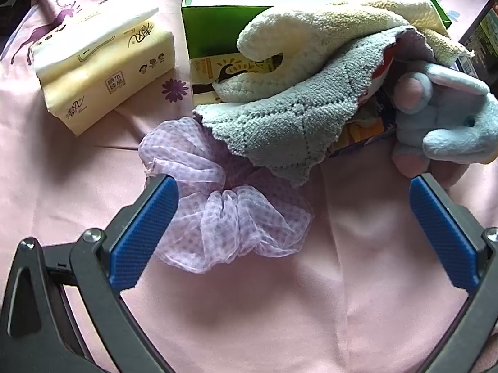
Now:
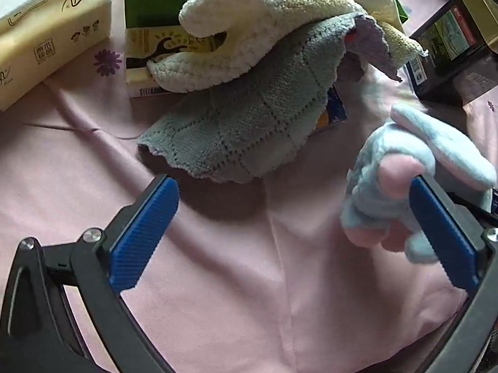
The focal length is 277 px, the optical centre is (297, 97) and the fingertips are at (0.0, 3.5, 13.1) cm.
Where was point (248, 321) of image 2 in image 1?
[305, 321]
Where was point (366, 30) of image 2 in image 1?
[409, 39]
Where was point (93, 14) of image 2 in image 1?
[158, 48]
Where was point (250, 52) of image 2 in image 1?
[303, 69]
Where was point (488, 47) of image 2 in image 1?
out of view
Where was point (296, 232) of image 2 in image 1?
[356, 235]
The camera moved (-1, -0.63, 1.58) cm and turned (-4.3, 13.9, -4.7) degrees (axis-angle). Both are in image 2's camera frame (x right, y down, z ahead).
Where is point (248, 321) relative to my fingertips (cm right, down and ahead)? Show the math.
Same point in image 1: (305, 321)
Lens distortion: too large to triangulate
Estimated depth ~ 13.5 cm
Right of the camera ~ -3.2 cm
Down from the camera ~ 14.7 cm
From the fingertips = (right, down, depth) - fingertips = (-3.2, 14.7, 13.5) - (0.0, 3.5, 13.1) = (-3.2, 11.2, 0.4) cm
Is that point where the fingertips would close? no
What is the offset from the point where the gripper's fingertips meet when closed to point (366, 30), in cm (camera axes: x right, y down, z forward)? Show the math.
Same point in image 1: (409, 39)
Lens distortion: too large to triangulate
Estimated depth ~ 19.7 cm
Right of the camera ~ 5.1 cm
Down from the camera ~ -5.0 cm
From the fingertips = (right, down, depth) - fingertips = (5.1, -5.0, 19.7) - (0.0, 3.5, 13.1) = (5.1, -8.5, 6.6) cm
Is that point where the fingertips would close? no
